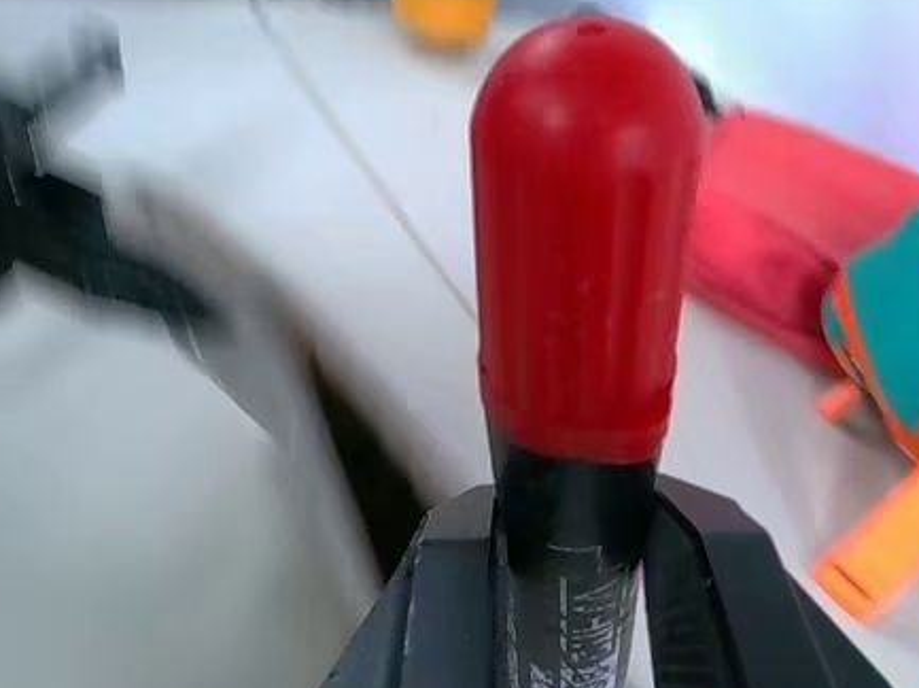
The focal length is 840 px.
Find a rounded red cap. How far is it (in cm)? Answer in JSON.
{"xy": [588, 119], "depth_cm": 6.5}
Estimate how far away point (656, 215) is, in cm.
6.9
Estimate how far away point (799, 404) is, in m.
0.44
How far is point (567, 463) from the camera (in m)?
0.08
